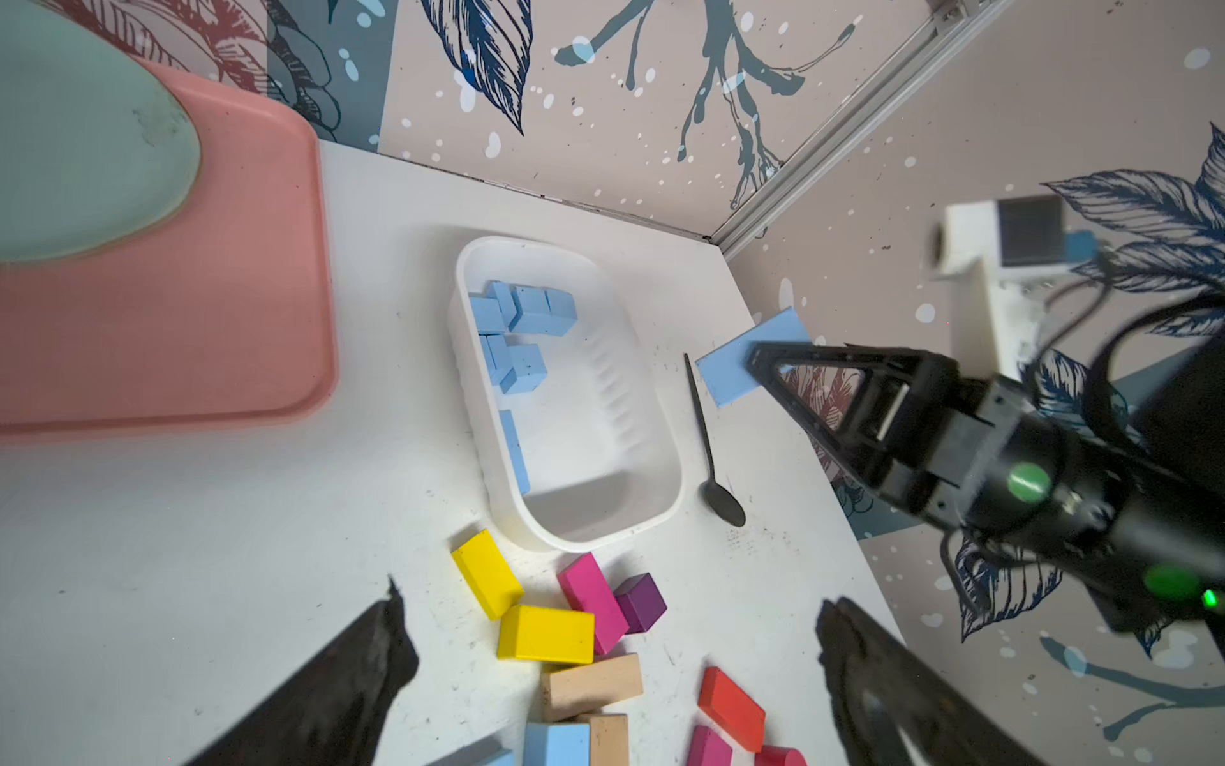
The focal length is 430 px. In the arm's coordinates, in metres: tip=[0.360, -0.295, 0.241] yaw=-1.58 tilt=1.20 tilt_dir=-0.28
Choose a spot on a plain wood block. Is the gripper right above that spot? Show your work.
Plain wood block: pixel (589, 687)
Where the gripper would land: (380, 678)
Error right in the image ~ 0.130 m
Error up in the image ~ -0.001 m
Image right, in the arm's axes = (cos(yaw), sin(yaw)) = (cos(-1.58), sin(-1.58)) = (-0.009, -1.000)
Image up, in the arm's axes = (-sin(yaw), cos(yaw)) = (1.000, -0.009)
Move = error right * image right + error up * image up = 0.130 * (-0.009, -1.000) + (-0.001) * (1.000, -0.009) = (-0.002, -0.130) m
Goal = tip + move = (0.360, -0.295) + (-0.002, -0.130) = (0.358, -0.425) m
Distance to move = sqrt((-0.002)**2 + (-0.130)**2) = 0.130 m
Lined up (within 0.02 m)? 0.130 >= 0.02, so no
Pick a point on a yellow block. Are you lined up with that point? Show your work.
Yellow block: pixel (495, 586)
Where the gripper would land: (380, 678)
Error right in the image ~ 0.055 m
Error up in the image ~ 0.051 m
Image right, in the arm's axes = (cos(yaw), sin(yaw)) = (cos(-1.58), sin(-1.58)) = (-0.009, -1.000)
Image up, in the arm's axes = (-sin(yaw), cos(yaw)) = (1.000, -0.009)
Move = error right * image right + error up * image up = 0.055 * (-0.009, -1.000) + 0.051 * (1.000, -0.009) = (0.051, -0.055) m
Goal = tip + move = (0.360, -0.295) + (0.051, -0.055) = (0.411, -0.350) m
Distance to move = sqrt(0.051**2 + (-0.055)**2) = 0.075 m
Lined up (within 0.02 m)? 0.075 >= 0.02, so no
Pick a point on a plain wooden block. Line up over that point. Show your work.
Plain wooden block: pixel (610, 727)
Where the gripper would land: (380, 678)
Error right in the image ~ 0.137 m
Error up in the image ~ -0.021 m
Image right, in the arm's axes = (cos(yaw), sin(yaw)) = (cos(-1.58), sin(-1.58)) = (-0.009, -1.000)
Image up, in the arm's axes = (-sin(yaw), cos(yaw)) = (1.000, -0.009)
Move = error right * image right + error up * image up = 0.137 * (-0.009, -1.000) + (-0.021) * (1.000, -0.009) = (-0.022, -0.137) m
Goal = tip + move = (0.360, -0.295) + (-0.022, -0.137) = (0.338, -0.432) m
Distance to move = sqrt((-0.022)**2 + (-0.137)**2) = 0.139 m
Lined up to begin with (within 0.02 m)? 0.139 >= 0.02, so no
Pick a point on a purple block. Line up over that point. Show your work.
Purple block: pixel (640, 599)
Where the gripper would land: (380, 678)
Error right in the image ~ 0.164 m
Error up in the image ~ 0.052 m
Image right, in the arm's axes = (cos(yaw), sin(yaw)) = (cos(-1.58), sin(-1.58)) = (-0.009, -1.000)
Image up, in the arm's axes = (-sin(yaw), cos(yaw)) = (1.000, -0.009)
Move = error right * image right + error up * image up = 0.164 * (-0.009, -1.000) + 0.052 * (1.000, -0.009) = (0.051, -0.164) m
Goal = tip + move = (0.360, -0.295) + (0.051, -0.164) = (0.411, -0.459) m
Distance to move = sqrt(0.051**2 + (-0.164)**2) = 0.172 m
Lined up to begin with (within 0.02 m)? 0.172 >= 0.02, so no
